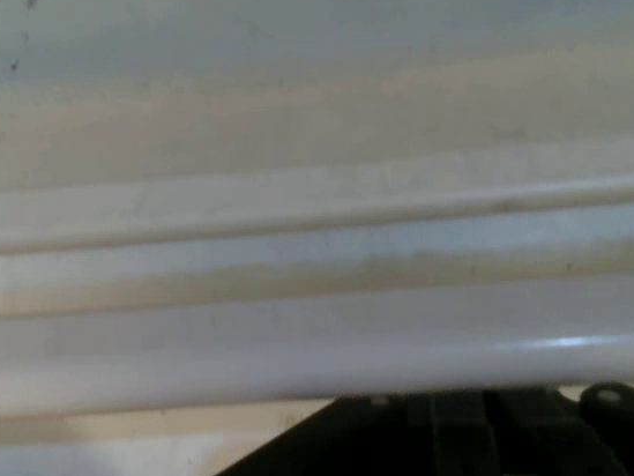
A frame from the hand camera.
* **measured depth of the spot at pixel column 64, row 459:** 274 mm
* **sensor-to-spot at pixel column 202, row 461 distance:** 267 mm
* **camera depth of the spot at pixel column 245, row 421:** 268 mm
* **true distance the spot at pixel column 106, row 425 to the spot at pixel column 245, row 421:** 54 mm
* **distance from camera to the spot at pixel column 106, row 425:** 274 mm
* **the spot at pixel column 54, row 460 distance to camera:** 274 mm
